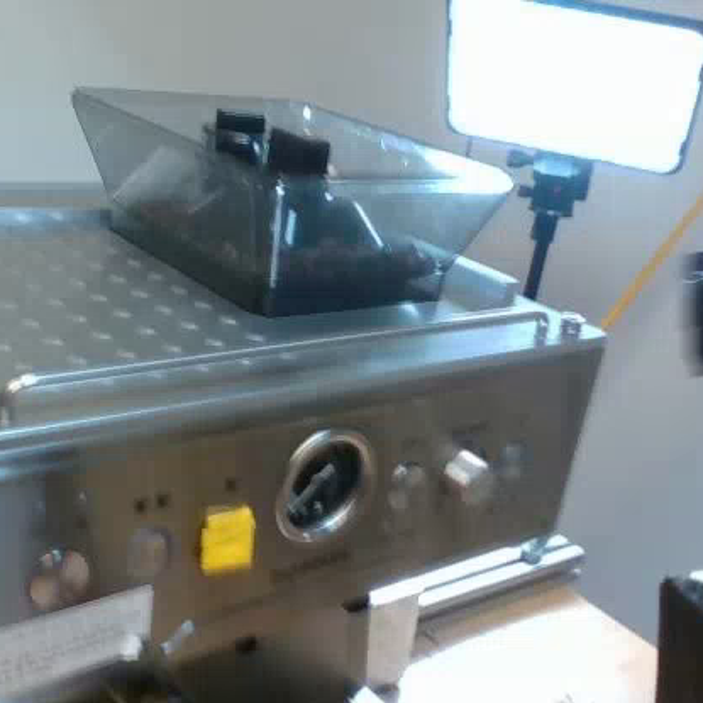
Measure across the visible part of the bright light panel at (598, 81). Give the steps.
True span: about 25.9 cm
Opposite edges: (448, 53), (698, 100)
Apparent span = sqrt((698 - 448)^2 + (100 - 53)^2) = 254 px
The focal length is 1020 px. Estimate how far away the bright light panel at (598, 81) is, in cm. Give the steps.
Distance = focal length * true span / apparent span = 1020 * 25.9 / 254 = 104.0 cm
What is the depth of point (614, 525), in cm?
148.1
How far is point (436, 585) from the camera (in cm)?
79.8
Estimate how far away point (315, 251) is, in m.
0.41
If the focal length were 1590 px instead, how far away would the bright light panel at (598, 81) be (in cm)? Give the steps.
Distance = focal length * true span / apparent span = 1590 * 25.9 / 254 = 162.1 cm
